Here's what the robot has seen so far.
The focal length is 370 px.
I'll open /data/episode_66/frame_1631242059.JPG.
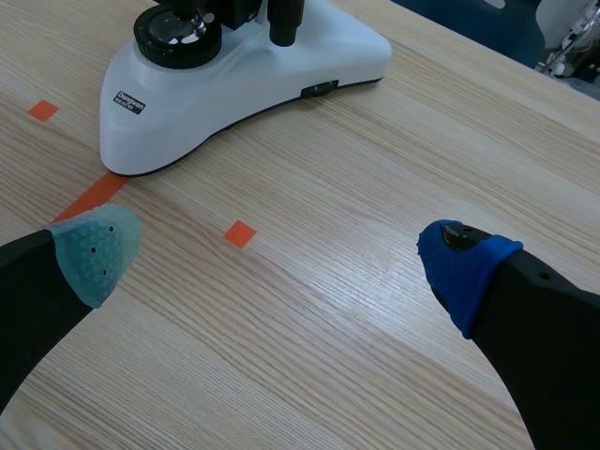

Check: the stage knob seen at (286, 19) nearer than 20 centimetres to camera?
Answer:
No
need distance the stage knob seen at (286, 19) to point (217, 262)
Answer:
19.0 centimetres
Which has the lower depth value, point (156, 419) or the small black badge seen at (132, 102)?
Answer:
Point (156, 419)
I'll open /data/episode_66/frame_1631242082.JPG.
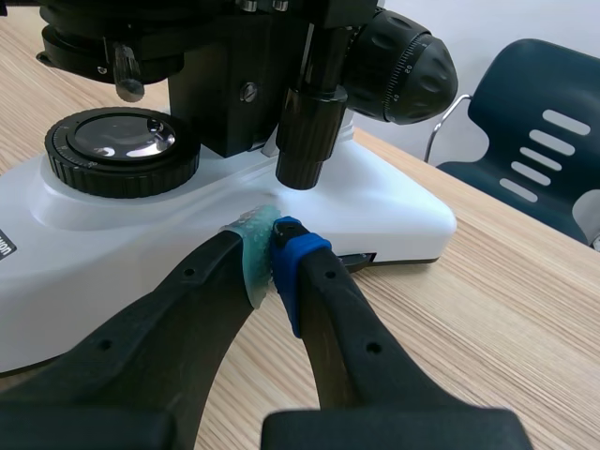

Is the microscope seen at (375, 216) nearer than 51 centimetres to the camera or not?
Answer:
Yes
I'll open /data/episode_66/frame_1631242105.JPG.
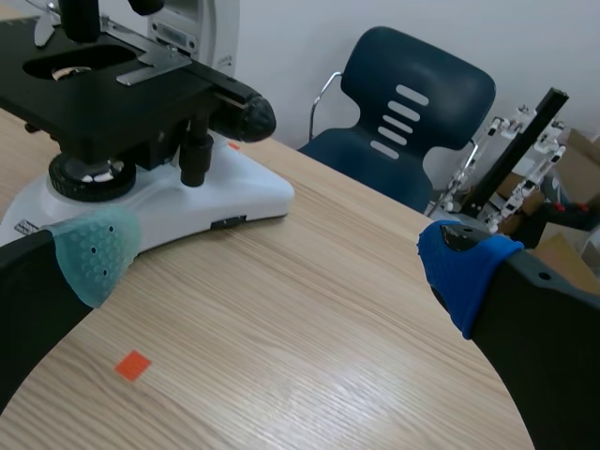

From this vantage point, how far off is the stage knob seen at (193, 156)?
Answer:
30.3 centimetres
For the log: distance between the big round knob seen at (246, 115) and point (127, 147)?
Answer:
14.3 centimetres
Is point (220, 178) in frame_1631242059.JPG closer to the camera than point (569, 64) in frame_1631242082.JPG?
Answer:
Yes
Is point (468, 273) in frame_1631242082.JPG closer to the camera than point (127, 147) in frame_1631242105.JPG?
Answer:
No
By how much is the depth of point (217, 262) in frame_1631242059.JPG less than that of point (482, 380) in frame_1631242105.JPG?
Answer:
8.4 centimetres
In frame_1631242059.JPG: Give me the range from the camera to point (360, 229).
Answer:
31.6 centimetres
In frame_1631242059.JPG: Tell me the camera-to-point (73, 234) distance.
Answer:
8.7 centimetres
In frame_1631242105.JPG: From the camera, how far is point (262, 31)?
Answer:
111.1 centimetres
